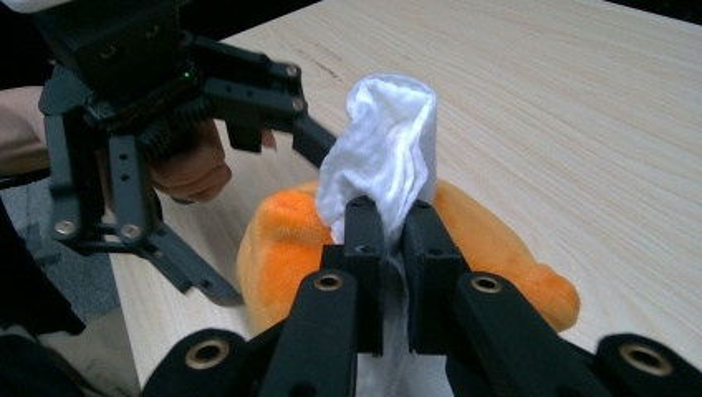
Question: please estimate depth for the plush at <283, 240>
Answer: Maybe 110 mm.

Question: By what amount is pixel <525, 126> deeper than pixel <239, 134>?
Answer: Just about 117 mm.

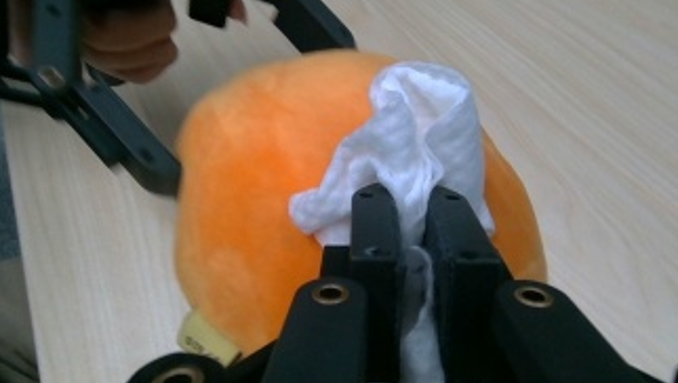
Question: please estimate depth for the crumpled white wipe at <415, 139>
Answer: Maybe 110 mm.

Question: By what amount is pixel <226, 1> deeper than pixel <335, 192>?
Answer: Just about 89 mm.

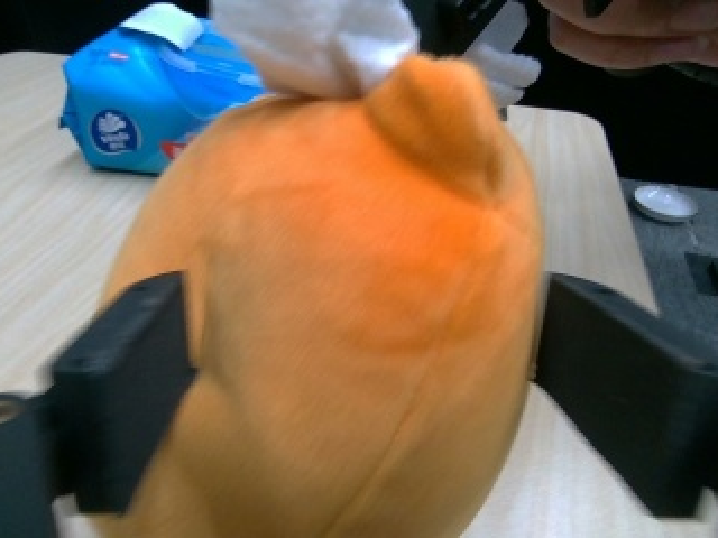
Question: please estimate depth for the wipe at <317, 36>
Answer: Maybe 92 mm.

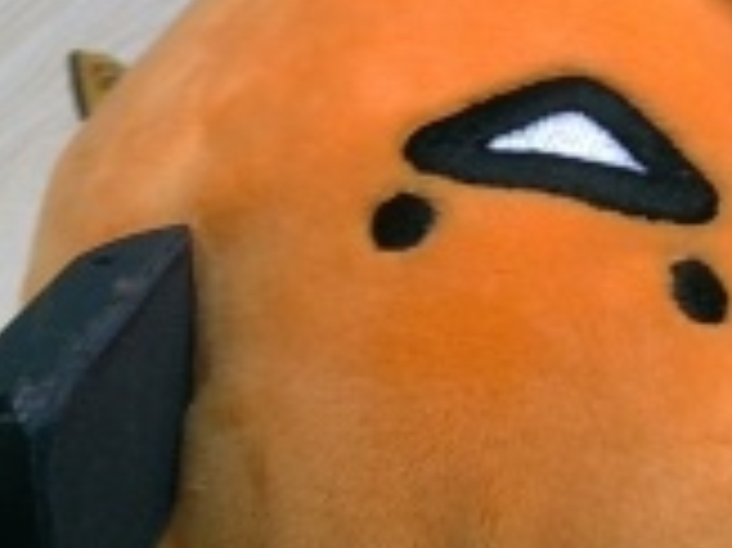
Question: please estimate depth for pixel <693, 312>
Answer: Maybe 89 mm.

